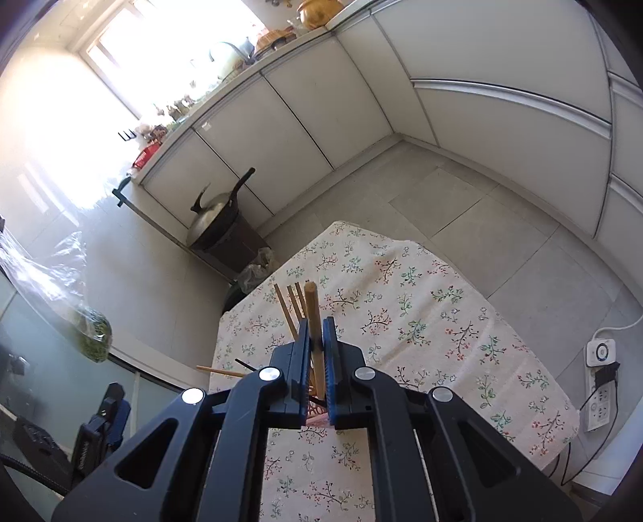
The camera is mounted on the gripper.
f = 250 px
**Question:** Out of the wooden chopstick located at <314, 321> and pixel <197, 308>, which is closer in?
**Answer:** wooden chopstick located at <314, 321>

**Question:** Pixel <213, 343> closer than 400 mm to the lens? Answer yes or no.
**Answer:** No

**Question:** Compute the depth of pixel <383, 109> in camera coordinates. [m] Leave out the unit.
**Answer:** 1.067

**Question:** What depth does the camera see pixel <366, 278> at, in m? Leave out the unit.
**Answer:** 0.466

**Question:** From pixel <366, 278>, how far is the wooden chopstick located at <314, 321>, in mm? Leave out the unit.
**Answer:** 364

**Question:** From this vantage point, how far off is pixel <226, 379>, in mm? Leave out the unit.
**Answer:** 518

